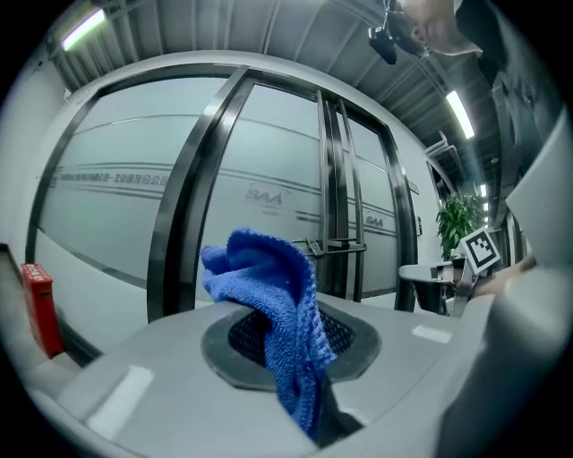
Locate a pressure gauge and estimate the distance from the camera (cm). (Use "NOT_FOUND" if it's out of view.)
NOT_FOUND
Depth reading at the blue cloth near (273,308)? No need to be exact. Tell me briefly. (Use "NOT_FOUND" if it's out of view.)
Approximately 8cm.
